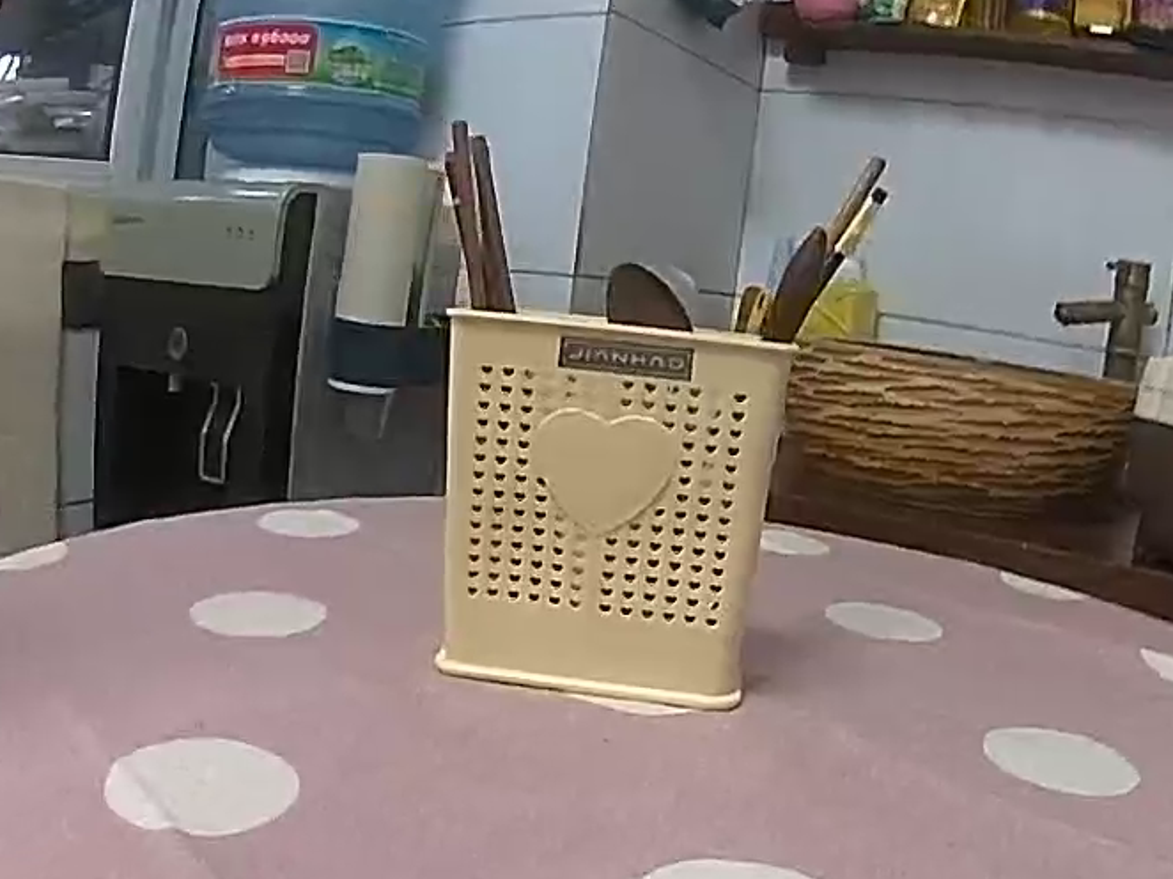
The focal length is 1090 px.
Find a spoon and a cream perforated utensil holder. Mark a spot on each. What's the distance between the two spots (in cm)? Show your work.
Spoon: at (649, 296), depth ≈ 47.1 cm
Cream perforated utensil holder: at (613, 514), depth ≈ 44.5 cm
Difference in the image plane ≈ 10.0 cm
Depth difference = 47.1 - 44.5 = 2.6 cm
Straight-line distance = sqrt(difference in the image plane^2 + depth difference^2) = sqrt(10.0^2 + 2.6^2) = 10.3 cm
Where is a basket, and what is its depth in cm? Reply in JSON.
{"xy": [950, 443], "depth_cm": 98.6}
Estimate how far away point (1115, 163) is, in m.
1.251
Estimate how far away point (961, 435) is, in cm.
97.9
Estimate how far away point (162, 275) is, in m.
1.018
